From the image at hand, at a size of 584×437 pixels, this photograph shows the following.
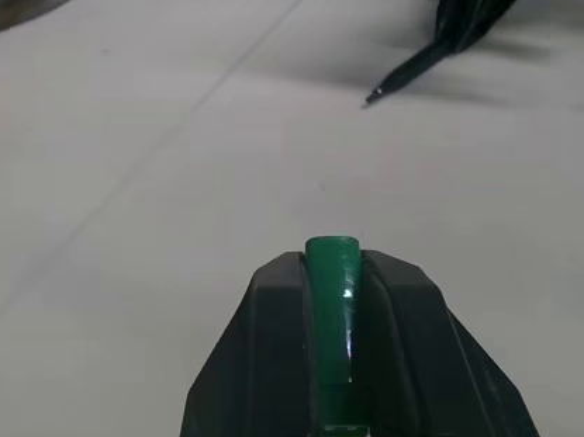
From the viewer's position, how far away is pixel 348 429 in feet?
0.265

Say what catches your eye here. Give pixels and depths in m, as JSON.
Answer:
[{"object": "cap", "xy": [334, 295], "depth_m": 0.088}]

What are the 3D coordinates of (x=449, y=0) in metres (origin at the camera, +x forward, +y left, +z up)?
(0.295, -0.083, 0.115)

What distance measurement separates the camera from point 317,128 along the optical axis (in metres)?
0.298

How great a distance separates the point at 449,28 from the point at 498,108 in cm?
5.9

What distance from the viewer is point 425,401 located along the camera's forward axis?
63mm

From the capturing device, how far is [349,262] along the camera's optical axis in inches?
3.60

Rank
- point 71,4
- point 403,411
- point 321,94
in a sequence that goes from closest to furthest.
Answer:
point 403,411 → point 321,94 → point 71,4

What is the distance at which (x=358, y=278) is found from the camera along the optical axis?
90 millimetres

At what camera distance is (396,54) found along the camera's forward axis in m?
0.326

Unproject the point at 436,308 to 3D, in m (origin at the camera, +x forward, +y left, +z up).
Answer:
(0.075, -0.019, -0.012)

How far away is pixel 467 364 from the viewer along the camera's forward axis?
67mm

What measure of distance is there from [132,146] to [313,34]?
0.140 metres

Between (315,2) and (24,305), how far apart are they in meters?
0.283

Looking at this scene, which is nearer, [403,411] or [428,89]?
[403,411]

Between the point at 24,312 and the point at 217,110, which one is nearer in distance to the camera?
the point at 24,312

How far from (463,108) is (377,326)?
0.227 meters

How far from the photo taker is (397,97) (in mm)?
298
